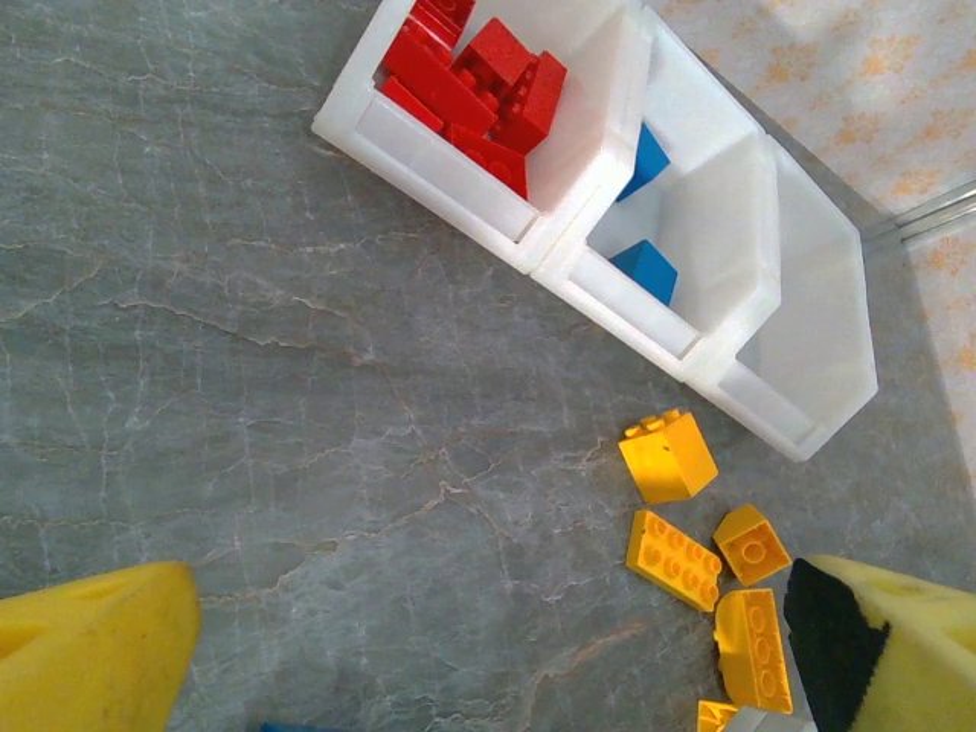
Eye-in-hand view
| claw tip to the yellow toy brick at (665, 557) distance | 256 mm |
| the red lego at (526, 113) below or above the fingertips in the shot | above |
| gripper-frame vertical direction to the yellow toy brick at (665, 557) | down |
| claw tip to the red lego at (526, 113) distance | 291 mm |
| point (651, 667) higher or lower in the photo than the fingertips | lower |
